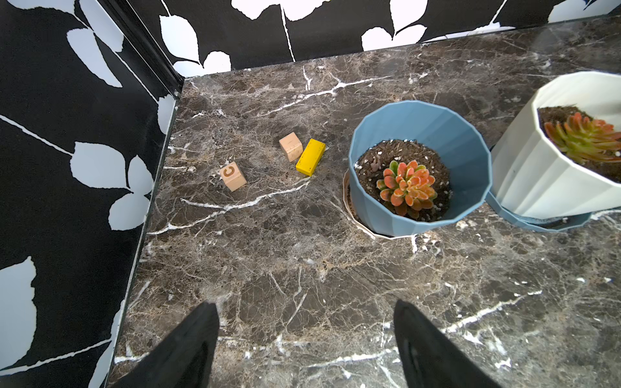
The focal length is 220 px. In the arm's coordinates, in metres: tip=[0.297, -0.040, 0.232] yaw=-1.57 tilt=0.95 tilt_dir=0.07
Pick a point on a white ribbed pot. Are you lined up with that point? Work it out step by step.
White ribbed pot: pixel (542, 186)
Spot straight below the gripper: (322, 309)
Error right in the image ~ 0.247 m
Error up in the image ~ 0.109 m
Image right, in the arm's axes = (cos(yaw), sin(yaw)) = (cos(-1.57), sin(-1.57)) = (0.001, -1.000)
Image up, in the arm's axes = (-sin(yaw), cos(yaw)) = (1.000, 0.001)
Move = error right * image right + error up * image up = 0.247 * (0.001, -1.000) + 0.109 * (1.000, 0.001) = (0.109, -0.247) m
Goal = tip + move = (0.297, -0.040) + (0.109, -0.247) = (0.406, -0.287) m
Distance to move = sqrt(0.109**2 + (-0.247)**2) = 0.270 m
Lined up (within 0.02 m)? 0.270 >= 0.02, so no
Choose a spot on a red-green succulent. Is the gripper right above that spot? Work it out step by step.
Red-green succulent: pixel (408, 191)
Spot straight below the gripper: (322, 309)
Error right in the image ~ 0.103 m
Error up in the image ~ 0.107 m
Image right, in the arm's axes = (cos(yaw), sin(yaw)) = (cos(-1.57), sin(-1.57)) = (0.001, -1.000)
Image up, in the arm's axes = (-sin(yaw), cos(yaw)) = (1.000, 0.001)
Move = error right * image right + error up * image up = 0.103 * (0.001, -1.000) + 0.107 * (1.000, 0.001) = (0.107, -0.103) m
Goal = tip + move = (0.297, -0.040) + (0.107, -0.103) = (0.404, -0.143) m
Distance to move = sqrt(0.107**2 + (-0.103)**2) = 0.149 m
Lined up (within 0.02 m)? 0.149 >= 0.02, so no
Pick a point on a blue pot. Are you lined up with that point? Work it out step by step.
Blue pot: pixel (412, 120)
Spot straight below the gripper: (322, 309)
Error right in the image ~ 0.124 m
Error up in the image ~ 0.193 m
Image right, in the arm's axes = (cos(yaw), sin(yaw)) = (cos(-1.57), sin(-1.57)) = (0.001, -1.000)
Image up, in the arm's axes = (-sin(yaw), cos(yaw)) = (1.000, 0.001)
Move = error right * image right + error up * image up = 0.124 * (0.001, -1.000) + 0.193 * (1.000, 0.001) = (0.193, -0.124) m
Goal = tip + move = (0.297, -0.040) + (0.193, -0.124) = (0.490, -0.164) m
Distance to move = sqrt(0.193**2 + (-0.124)**2) = 0.229 m
Lined up (within 0.02 m)? 0.229 >= 0.02, so no
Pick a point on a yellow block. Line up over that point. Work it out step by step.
Yellow block: pixel (315, 147)
Spot straight below the gripper: (322, 309)
Error right in the image ~ 0.000 m
Error up in the image ~ 0.231 m
Image right, in the arm's axes = (cos(yaw), sin(yaw)) = (cos(-1.57), sin(-1.57)) = (0.001, -1.000)
Image up, in the arm's axes = (-sin(yaw), cos(yaw)) = (1.000, 0.001)
Move = error right * image right + error up * image up = 0.000 * (0.001, -1.000) + 0.231 * (1.000, 0.001) = (0.231, 0.000) m
Goal = tip + move = (0.297, -0.040) + (0.231, 0.000) = (0.528, -0.040) m
Distance to move = sqrt(0.231**2 + 0.000**2) = 0.231 m
Lined up already (within 0.02 m)? 0.231 >= 0.02, so no
